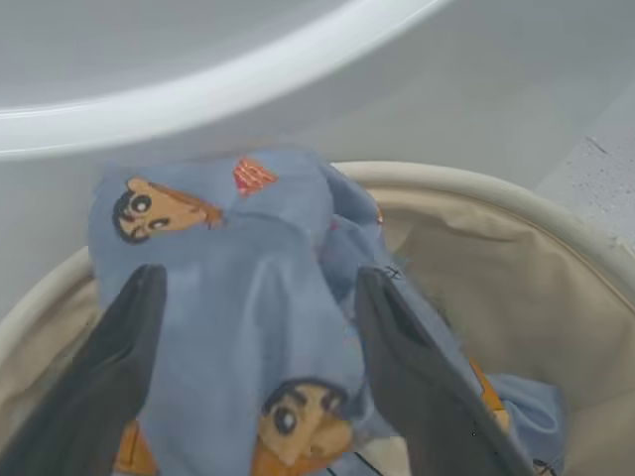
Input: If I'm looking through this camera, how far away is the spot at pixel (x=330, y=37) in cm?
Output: Approx. 21.8 cm
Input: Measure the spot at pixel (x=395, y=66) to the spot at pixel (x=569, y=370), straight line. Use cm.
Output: Approx. 17.4 cm
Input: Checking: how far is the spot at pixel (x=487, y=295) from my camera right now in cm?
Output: Approx. 28.0 cm
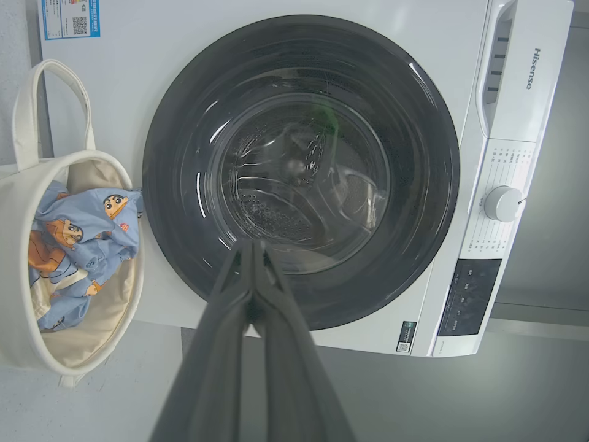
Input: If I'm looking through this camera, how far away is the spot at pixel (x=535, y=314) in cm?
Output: Approx. 127.6 cm
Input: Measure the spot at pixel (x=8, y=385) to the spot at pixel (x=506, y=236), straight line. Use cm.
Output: Approx. 100.7 cm
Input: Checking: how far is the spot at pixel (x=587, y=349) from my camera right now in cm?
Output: Approx. 125.7 cm
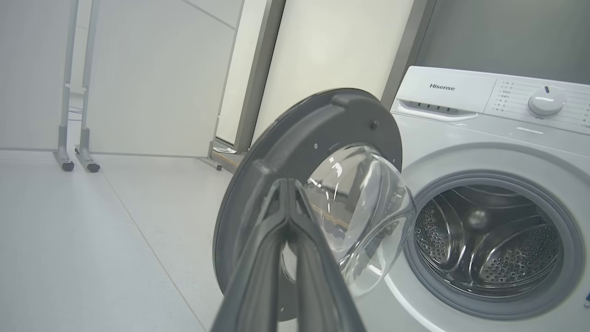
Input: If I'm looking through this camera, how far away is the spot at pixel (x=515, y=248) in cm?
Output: Approx. 76.1 cm
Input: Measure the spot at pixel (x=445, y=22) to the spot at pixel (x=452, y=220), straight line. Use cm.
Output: Approx. 123.5 cm
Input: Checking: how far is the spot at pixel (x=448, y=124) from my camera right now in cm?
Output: Approx. 56.8 cm
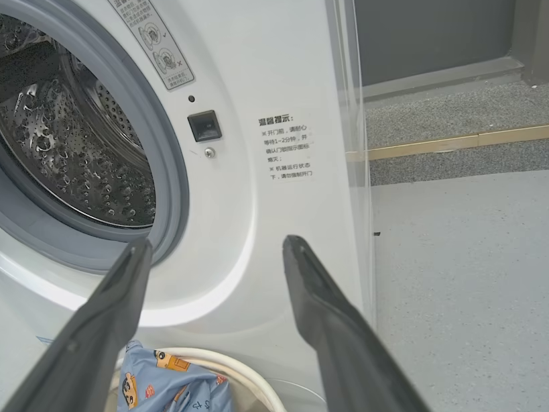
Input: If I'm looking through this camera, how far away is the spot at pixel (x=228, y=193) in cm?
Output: Approx. 30.4 cm
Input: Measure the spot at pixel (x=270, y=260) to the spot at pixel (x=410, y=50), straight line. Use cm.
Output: Approx. 117.3 cm
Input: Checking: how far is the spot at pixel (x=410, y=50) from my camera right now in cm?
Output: Approx. 122.9 cm
